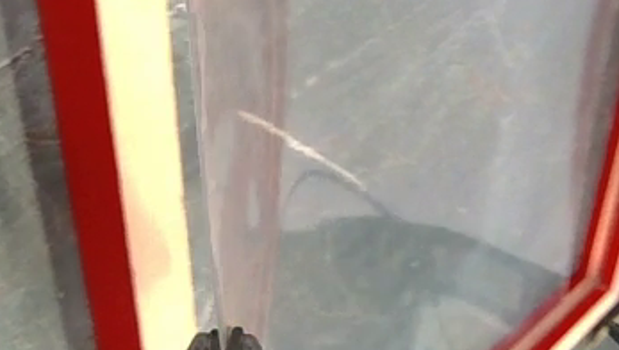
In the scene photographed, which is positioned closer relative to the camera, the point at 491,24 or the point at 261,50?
the point at 261,50

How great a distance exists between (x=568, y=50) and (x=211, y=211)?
20.3cm

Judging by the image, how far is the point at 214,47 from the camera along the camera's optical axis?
185 mm

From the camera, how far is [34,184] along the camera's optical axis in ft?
0.51

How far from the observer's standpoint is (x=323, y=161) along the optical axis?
0.761ft

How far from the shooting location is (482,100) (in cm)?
29.7

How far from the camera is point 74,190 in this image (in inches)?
6.39

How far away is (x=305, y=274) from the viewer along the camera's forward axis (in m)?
0.24

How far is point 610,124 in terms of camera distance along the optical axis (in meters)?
0.41

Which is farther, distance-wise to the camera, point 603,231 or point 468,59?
point 603,231

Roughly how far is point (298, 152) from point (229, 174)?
0.03 meters

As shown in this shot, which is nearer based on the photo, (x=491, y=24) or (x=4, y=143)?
(x=4, y=143)

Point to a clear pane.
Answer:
(412, 88)

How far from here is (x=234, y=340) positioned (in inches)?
5.29

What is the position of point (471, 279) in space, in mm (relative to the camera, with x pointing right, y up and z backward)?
(70, -46, -345)

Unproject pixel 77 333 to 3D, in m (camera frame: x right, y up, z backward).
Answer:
(-0.055, -0.038, -0.177)

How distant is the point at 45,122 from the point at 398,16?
0.396 feet

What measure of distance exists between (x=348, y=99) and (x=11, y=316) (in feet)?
0.38
